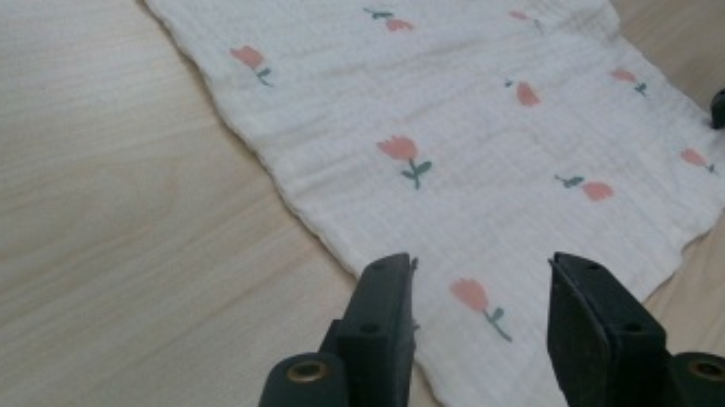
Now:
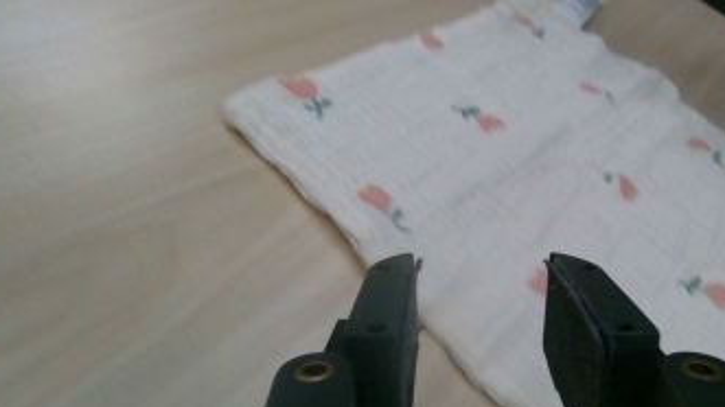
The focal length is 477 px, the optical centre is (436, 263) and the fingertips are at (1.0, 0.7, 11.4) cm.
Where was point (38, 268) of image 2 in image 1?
[41, 188]
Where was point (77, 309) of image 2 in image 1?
[75, 228]
